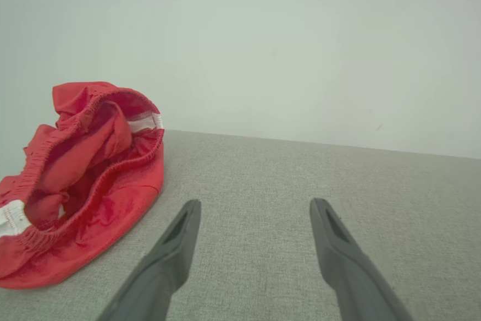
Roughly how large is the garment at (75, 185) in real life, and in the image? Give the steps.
Real size ~ 20.4 cm
Endpoints: (6, 288), (139, 92)
Size in the image = sqrt((139 - 6)**2 + (288 - 92)**2) = 237 px
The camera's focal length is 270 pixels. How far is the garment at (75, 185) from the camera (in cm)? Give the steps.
Depth = focal length * real size / size in the image = 270 * 20.4 / 237 = 23.2 cm
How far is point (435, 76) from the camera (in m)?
0.558
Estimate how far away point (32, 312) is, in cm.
18.7
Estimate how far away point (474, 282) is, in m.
0.223
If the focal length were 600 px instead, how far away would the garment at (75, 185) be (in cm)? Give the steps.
Depth = focal length * real size / size in the image = 600 * 20.4 / 237 = 51.6 cm
